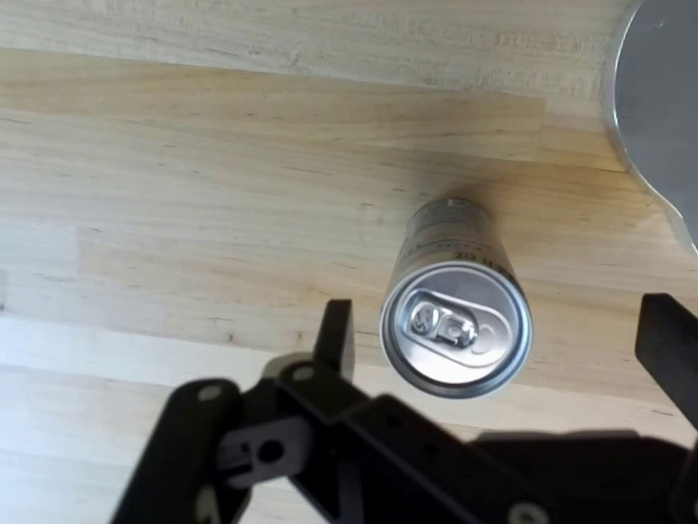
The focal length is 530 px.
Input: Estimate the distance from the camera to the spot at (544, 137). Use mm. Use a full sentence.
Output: The spot at (544, 137) has a depth from the camera of 280 millimeters.
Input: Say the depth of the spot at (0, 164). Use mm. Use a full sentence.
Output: Measured from the camera, the spot at (0, 164) is 340 millimeters away.
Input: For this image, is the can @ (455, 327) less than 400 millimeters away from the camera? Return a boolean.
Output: true
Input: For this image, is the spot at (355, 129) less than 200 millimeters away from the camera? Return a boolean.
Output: false
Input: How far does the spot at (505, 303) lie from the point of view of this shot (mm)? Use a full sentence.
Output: The spot at (505, 303) lies at roughly 177 millimeters from the camera.
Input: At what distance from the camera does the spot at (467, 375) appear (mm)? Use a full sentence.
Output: The distance from the camera to the spot at (467, 375) is 185 millimeters.
